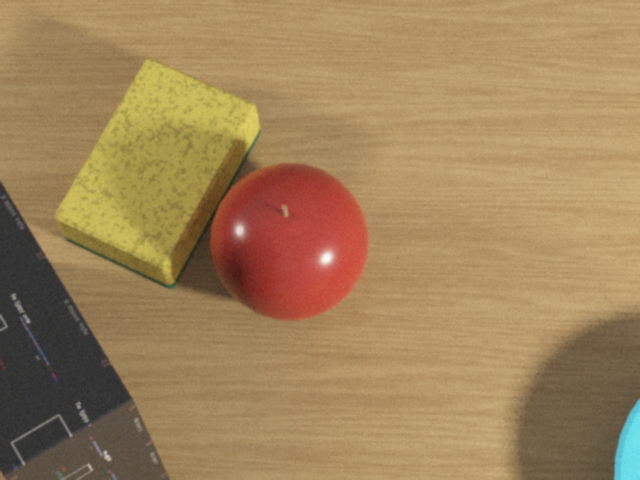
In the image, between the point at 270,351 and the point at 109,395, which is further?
the point at 270,351

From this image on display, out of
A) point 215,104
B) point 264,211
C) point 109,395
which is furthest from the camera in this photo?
point 215,104

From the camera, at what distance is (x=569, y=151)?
1.081 meters

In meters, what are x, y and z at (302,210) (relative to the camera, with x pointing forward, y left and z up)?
(0.994, 0.009, 0.015)

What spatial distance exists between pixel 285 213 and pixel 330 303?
0.057 m

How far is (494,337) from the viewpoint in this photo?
1045 millimetres

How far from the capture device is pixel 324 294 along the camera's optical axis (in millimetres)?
1003

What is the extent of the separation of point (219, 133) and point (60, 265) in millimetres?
113

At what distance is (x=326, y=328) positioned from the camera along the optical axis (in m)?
1.050

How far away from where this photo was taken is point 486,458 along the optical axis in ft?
3.350

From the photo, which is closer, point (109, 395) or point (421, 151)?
point (109, 395)

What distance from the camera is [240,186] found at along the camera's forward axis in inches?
39.88

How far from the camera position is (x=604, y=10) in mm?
1111

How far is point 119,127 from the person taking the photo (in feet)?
3.476

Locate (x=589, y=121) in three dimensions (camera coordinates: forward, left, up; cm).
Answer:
(108.7, -14.9, 6.5)

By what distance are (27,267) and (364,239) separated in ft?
0.964

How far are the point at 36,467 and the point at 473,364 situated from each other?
35.6 centimetres
